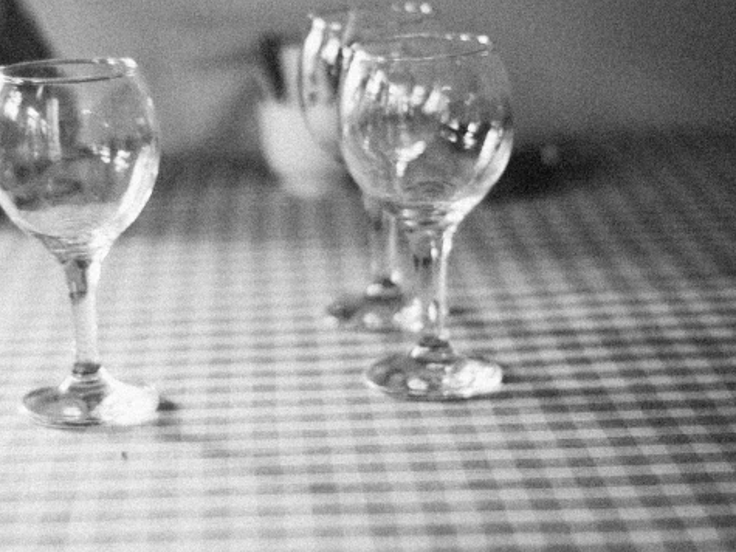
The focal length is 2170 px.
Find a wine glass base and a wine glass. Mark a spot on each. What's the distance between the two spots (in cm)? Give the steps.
Wine glass base: at (92, 402), depth ≈ 89.4 cm
Wine glass: at (73, 199), depth ≈ 88.0 cm
Offset across the image ≈ 8.4 cm
Depth offset = 89.4 - 88.0 = 1.4 cm
Total distance = sqrt(offset across the image^2 + depth offset^2) = sqrt(8.4^2 + 1.4^2) = 8.5 cm
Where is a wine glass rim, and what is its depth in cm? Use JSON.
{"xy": [448, 39], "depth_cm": 97.2}
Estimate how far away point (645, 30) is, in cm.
141.7
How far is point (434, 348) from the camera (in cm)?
92.4
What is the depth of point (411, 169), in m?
0.90
